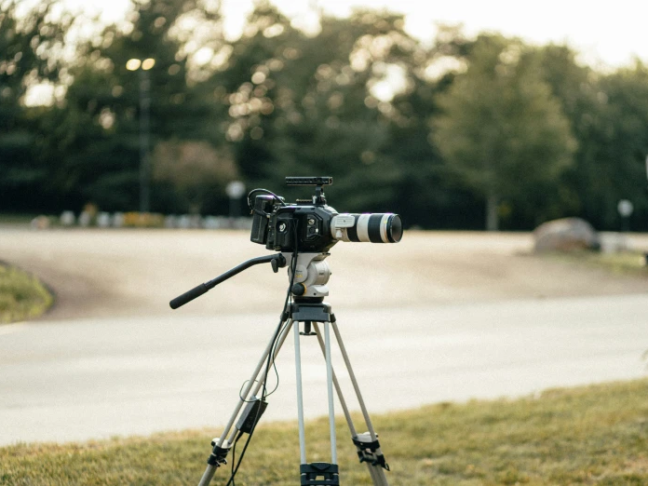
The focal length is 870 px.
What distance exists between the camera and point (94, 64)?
4410cm

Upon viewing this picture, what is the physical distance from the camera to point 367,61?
192 feet

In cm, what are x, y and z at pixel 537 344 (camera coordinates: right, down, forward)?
(286, 135, 1173)

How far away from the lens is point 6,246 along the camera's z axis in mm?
20098

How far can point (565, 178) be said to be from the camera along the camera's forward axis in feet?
184

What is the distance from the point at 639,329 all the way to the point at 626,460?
8487mm

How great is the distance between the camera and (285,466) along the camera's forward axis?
5.05m

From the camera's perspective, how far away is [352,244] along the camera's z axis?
25.6m

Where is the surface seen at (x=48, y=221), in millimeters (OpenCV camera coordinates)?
(-11990, -953, 37968)

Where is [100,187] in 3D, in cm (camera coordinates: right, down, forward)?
(-1179, -292, 4588)

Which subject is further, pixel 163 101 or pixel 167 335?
pixel 163 101

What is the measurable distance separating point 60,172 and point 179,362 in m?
37.2

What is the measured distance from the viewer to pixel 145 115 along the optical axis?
45957mm

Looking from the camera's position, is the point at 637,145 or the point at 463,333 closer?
the point at 463,333

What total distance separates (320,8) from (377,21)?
3.99 m

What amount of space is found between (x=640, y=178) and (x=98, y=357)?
50238mm

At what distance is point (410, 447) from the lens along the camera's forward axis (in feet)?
18.6

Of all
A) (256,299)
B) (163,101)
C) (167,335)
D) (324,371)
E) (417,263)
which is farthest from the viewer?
(163,101)

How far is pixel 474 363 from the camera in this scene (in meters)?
10.1

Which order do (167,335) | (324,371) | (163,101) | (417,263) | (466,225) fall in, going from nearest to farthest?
(324,371)
(167,335)
(417,263)
(163,101)
(466,225)

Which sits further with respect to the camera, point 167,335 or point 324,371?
point 167,335

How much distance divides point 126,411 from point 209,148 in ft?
128

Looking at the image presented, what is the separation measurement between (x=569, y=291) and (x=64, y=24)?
1616 cm
